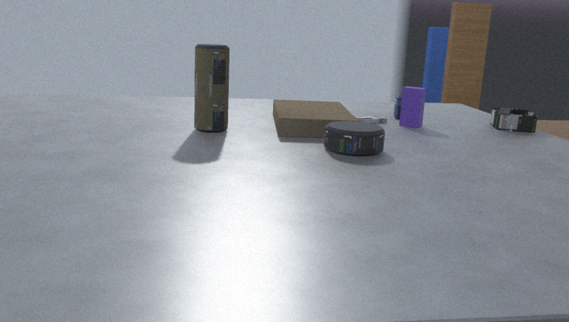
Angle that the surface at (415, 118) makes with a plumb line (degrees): 0 degrees
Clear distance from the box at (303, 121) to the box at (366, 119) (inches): 0.8 inches
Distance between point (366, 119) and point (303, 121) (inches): 7.6 inches
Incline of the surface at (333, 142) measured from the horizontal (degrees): 90 degrees
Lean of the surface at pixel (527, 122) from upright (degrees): 0 degrees
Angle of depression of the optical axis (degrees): 14 degrees
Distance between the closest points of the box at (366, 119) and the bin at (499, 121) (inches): 7.7 inches
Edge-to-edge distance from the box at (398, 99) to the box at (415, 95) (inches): 1.8 inches
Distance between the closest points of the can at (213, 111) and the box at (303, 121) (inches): 3.1 inches
